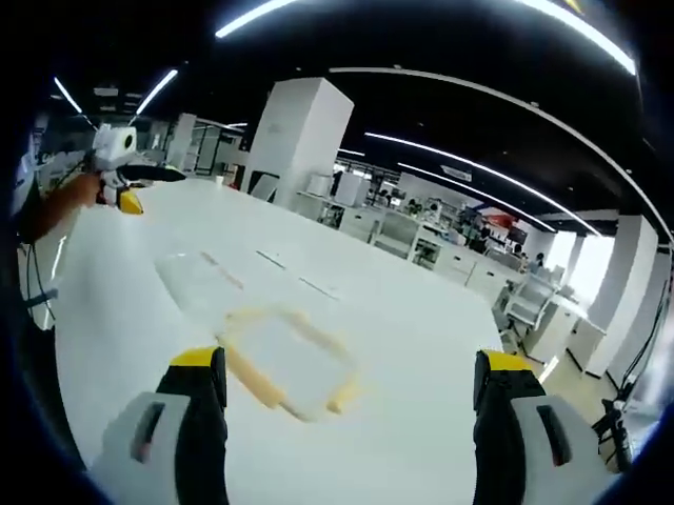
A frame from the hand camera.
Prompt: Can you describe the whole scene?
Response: Two gripper fingers with yellow tips reach in over a white table, where a blurred pale-yellow outline of a rough loop lies near a couple of thin dark lines. At the left, an arm holds another device with a yellow tip. Behind the table are white pillars, desks, chairs and a dark ceiling with long strip lights.

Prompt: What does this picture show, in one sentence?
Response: A robot gripper's view over a white table in a large office-like room, with a few blurry items on the tabletop and desks in the background.

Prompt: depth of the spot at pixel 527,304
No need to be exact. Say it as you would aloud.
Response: one thousand eight hundred nine millimetres

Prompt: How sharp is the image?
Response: It is rather blurry, especially on the tabletop.

